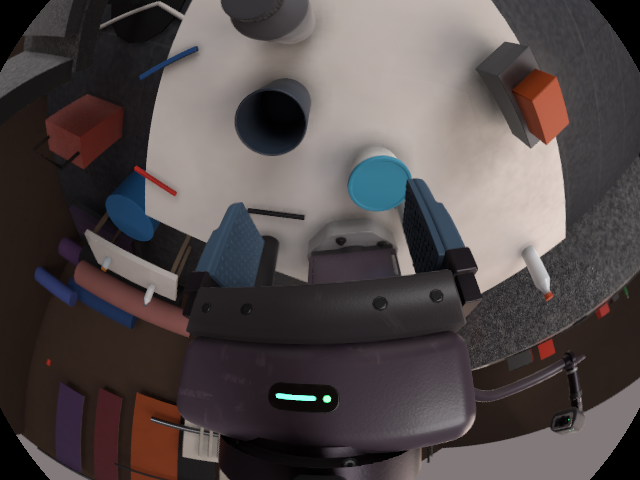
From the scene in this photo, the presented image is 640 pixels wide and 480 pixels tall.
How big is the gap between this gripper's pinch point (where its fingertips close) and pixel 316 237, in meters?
0.403

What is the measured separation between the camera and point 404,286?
62 mm

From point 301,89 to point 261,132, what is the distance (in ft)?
0.283

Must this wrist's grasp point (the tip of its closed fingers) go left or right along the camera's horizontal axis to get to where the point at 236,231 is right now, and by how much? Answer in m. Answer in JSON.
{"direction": "left", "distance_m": 0.050}

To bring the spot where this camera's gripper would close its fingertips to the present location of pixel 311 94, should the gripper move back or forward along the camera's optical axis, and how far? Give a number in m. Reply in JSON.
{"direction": "forward", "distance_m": 0.164}

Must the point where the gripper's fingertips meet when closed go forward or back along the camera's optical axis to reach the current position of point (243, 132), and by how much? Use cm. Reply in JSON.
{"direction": "forward", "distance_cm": 11.7}

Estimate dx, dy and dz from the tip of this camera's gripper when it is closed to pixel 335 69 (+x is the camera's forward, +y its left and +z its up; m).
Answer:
(0.130, -0.020, 0.244)

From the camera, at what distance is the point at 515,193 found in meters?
0.403

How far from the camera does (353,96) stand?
29.4 cm

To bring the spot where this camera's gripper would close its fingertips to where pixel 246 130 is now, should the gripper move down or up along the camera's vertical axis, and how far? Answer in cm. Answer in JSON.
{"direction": "up", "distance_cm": 13.1}

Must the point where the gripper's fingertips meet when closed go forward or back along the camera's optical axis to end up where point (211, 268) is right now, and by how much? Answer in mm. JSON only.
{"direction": "back", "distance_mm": 37}

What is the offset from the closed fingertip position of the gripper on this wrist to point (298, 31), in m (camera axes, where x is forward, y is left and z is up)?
(0.014, 0.025, 0.190)

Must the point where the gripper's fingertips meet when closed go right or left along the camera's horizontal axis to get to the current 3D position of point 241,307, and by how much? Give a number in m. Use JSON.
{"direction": "left", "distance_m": 0.030}

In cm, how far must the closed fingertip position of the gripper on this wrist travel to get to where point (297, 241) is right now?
44.5

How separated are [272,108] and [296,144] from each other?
0.402 ft

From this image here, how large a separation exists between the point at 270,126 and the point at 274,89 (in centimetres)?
12.2

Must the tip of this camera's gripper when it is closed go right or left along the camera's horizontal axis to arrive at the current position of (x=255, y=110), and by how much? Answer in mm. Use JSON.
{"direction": "left", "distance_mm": 102}

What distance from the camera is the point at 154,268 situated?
1.117 metres

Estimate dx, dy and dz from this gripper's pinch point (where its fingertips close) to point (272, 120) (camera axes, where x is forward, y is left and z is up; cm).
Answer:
(19.3, 8.4, 18.5)

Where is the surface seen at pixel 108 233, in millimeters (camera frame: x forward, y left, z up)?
(1268, 1856, 57)
